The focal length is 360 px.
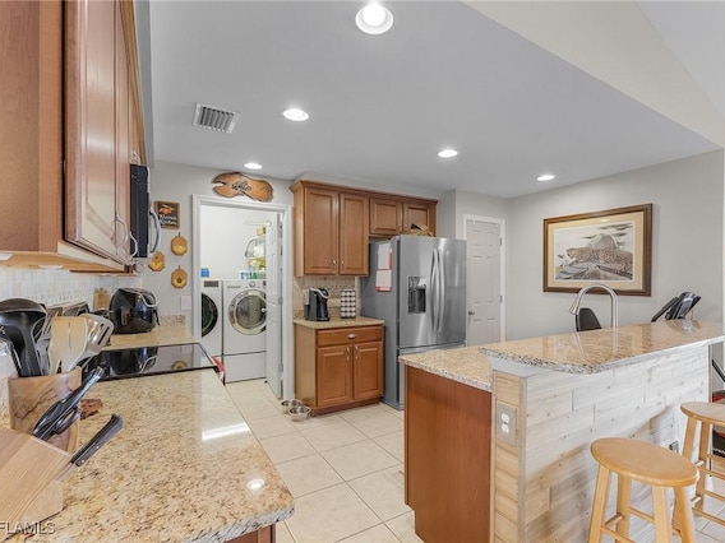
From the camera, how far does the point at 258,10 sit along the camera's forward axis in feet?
4.80

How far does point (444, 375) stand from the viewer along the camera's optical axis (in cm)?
163

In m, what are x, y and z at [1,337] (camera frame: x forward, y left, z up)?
(0.71, 0.69, -0.13)

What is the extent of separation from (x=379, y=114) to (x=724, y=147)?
2869mm

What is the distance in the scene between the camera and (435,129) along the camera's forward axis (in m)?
2.56

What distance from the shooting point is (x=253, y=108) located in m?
2.27

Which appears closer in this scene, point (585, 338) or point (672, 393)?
point (585, 338)

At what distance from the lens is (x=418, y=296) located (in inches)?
148

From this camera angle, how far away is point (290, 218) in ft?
12.8

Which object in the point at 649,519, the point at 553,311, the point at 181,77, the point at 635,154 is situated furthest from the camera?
the point at 553,311

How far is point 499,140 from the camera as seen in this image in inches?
108

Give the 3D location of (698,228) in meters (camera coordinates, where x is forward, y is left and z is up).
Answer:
(2.90, -2.83, 0.36)

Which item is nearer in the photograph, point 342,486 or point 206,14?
point 206,14

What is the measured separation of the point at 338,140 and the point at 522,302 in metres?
3.12

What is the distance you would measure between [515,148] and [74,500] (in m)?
3.20

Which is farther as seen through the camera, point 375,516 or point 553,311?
point 553,311

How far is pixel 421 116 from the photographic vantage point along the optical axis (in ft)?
7.73

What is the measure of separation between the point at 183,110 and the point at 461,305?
318 centimetres

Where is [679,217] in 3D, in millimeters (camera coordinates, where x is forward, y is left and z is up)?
(3021, -2775, 475)

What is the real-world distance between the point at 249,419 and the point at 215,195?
2.19m

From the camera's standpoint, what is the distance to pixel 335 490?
7.53ft

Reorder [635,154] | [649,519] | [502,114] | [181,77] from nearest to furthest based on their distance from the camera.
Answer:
[649,519] → [181,77] → [502,114] → [635,154]

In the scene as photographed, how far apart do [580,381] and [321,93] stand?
1.99 meters
